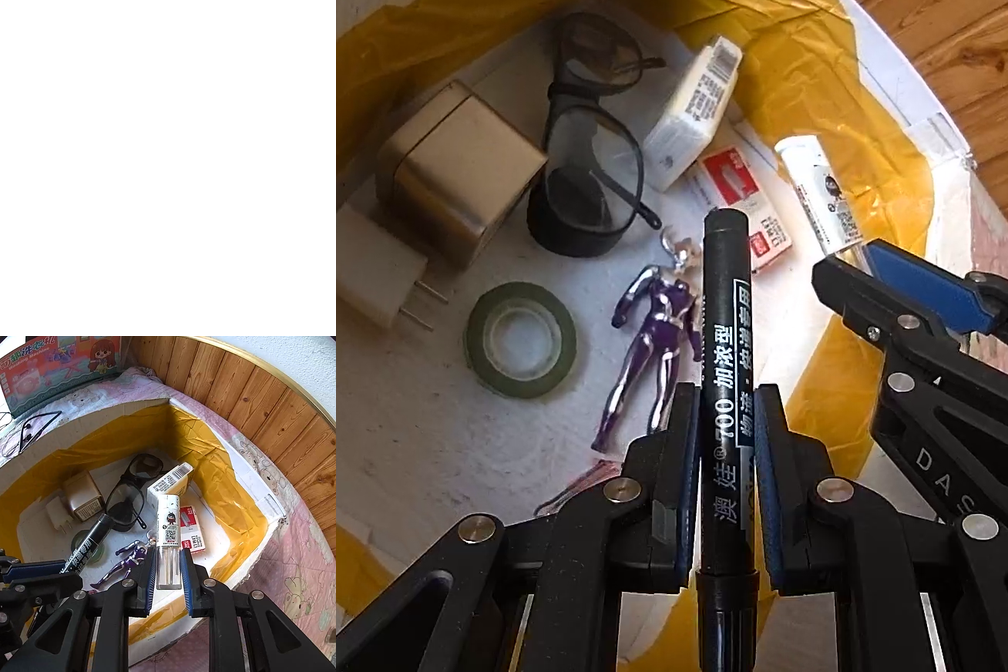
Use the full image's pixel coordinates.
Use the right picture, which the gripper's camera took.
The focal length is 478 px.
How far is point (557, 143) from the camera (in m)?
0.213
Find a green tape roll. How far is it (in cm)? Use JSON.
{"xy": [521, 338], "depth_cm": 18.4}
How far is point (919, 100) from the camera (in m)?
0.232
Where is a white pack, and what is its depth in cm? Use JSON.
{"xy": [694, 111], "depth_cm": 21.0}
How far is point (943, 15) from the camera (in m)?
0.423
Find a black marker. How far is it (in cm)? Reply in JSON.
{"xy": [725, 350], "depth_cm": 12.2}
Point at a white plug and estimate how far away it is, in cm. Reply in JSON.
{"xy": [367, 273], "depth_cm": 13.8}
